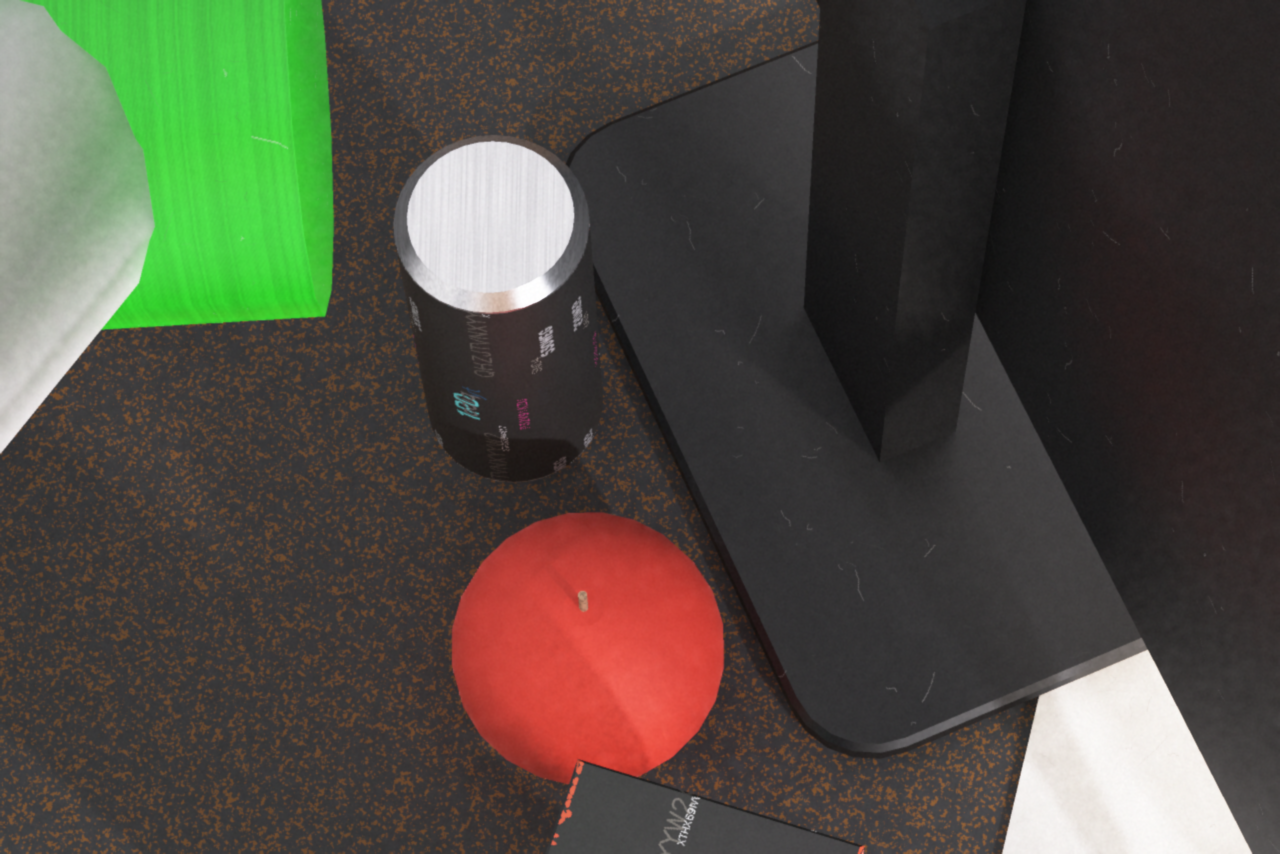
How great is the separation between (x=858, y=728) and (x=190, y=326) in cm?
24.2

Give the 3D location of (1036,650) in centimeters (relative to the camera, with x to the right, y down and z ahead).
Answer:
(11.5, 6.5, 105.1)

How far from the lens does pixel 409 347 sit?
3.625ft

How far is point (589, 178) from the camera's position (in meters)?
1.111

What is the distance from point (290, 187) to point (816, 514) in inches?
16.49

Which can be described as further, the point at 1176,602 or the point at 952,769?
the point at 952,769

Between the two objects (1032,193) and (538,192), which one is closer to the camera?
(1032,193)

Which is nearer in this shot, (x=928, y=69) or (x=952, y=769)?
(x=928, y=69)

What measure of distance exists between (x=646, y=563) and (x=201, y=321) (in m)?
0.313

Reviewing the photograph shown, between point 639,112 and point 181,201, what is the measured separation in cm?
45.9

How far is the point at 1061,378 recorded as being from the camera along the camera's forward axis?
3.087 ft

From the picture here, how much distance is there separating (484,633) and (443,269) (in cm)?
10.7

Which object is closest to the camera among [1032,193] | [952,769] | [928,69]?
[928,69]

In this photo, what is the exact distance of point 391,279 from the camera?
1114mm

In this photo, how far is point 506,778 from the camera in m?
1.053

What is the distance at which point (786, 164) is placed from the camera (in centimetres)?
111.2

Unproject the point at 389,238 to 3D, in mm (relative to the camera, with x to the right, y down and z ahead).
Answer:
(-78, -58, 1119)

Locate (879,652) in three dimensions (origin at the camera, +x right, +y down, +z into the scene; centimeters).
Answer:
(7.0, 6.6, 105.2)

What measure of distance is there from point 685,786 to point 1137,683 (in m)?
0.136

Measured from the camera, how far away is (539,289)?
96.7 centimetres

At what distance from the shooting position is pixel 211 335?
3.634 ft

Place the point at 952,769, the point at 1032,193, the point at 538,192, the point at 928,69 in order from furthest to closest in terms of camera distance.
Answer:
1. the point at 952,769
2. the point at 538,192
3. the point at 1032,193
4. the point at 928,69

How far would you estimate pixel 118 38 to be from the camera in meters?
0.665
